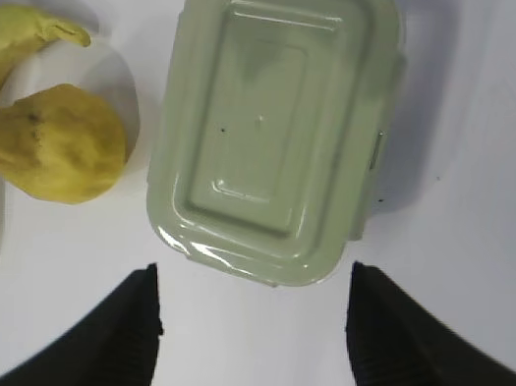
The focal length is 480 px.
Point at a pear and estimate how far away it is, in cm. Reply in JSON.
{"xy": [55, 144], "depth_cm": 25.0}
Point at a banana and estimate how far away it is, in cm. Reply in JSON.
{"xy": [3, 34], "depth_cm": 28.8}
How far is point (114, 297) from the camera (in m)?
0.100
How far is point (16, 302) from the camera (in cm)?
33.5
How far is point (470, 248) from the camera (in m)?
0.250
